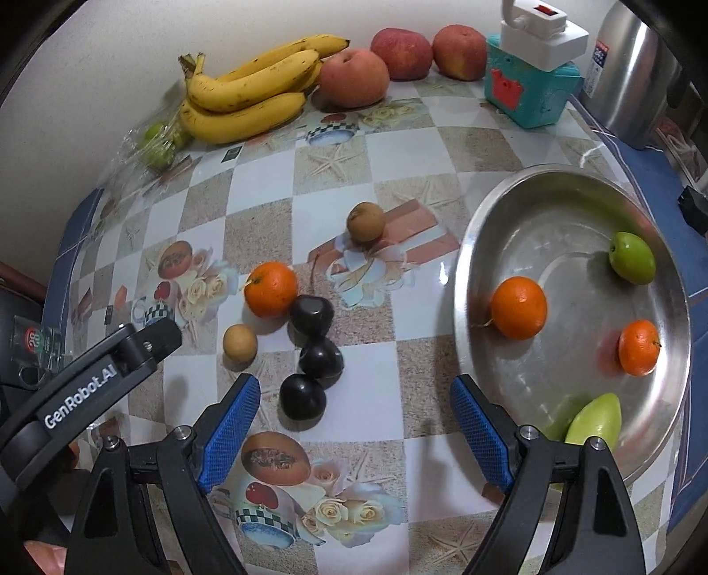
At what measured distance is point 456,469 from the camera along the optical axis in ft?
0.45

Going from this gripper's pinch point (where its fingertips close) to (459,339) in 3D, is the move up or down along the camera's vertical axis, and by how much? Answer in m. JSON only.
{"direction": "up", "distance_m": 0.019}

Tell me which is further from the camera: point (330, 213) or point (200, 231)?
point (200, 231)

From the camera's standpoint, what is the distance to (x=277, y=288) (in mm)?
162

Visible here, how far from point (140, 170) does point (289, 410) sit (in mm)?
460

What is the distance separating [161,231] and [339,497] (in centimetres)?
30.7

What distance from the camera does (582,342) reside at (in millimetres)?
139

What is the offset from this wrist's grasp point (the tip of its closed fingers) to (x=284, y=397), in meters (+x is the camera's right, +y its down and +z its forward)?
(-0.041, 0.019, 0.021)

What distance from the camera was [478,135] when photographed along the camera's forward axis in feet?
0.64

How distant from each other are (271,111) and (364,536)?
38.2 cm

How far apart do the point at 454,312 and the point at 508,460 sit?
0.275 ft

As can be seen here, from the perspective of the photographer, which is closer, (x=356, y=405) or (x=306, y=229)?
(x=356, y=405)

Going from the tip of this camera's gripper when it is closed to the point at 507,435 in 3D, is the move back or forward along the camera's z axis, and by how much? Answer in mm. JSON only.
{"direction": "back", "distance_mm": 60}

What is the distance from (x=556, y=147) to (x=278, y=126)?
0.30m

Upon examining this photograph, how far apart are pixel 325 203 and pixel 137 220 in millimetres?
268

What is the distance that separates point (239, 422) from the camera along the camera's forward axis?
9.0 cm

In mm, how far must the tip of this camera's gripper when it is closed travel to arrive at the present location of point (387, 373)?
40

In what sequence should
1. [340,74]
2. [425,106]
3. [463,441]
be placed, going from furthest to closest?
[425,106] → [340,74] → [463,441]

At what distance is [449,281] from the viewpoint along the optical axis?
17.0 cm

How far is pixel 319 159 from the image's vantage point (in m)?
0.22

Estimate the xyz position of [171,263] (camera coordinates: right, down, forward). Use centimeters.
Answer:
(-18.2, -4.1, 22.6)

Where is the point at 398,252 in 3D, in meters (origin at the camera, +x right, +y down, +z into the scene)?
(0.032, -0.035, 0.181)

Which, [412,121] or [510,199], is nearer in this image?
[510,199]

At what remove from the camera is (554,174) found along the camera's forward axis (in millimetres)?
141

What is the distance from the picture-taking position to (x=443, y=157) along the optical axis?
19.4 centimetres

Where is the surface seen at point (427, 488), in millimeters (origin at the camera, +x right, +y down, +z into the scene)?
(47, 115, 137)

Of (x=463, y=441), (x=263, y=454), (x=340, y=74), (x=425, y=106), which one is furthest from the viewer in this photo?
(x=425, y=106)
